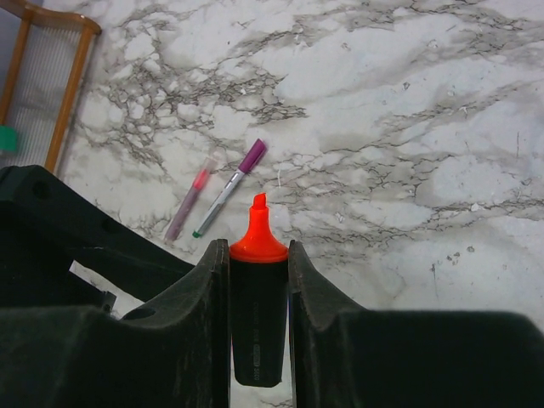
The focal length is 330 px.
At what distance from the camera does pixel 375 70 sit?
341mm

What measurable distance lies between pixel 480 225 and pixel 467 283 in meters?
0.05

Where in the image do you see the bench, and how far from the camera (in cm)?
[408, 127], 32.3 cm

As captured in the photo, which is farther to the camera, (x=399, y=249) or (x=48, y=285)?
(x=399, y=249)

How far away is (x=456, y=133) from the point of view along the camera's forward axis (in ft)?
1.00

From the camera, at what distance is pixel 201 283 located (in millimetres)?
95

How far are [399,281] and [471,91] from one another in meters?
0.19

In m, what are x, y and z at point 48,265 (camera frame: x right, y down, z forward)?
(-0.105, 0.027, 0.153)

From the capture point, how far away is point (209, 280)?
98 millimetres

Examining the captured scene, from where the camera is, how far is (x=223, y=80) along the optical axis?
417 millimetres

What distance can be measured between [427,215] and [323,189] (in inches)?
4.08

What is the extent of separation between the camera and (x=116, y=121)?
48.9 centimetres

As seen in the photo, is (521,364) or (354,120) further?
(354,120)

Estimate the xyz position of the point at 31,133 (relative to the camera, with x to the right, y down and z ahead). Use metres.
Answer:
(-0.419, -0.127, 0.569)

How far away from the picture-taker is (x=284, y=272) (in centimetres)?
14.1

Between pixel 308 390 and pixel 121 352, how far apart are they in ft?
0.13

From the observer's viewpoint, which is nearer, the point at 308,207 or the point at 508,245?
the point at 508,245

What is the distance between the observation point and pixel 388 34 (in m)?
0.34
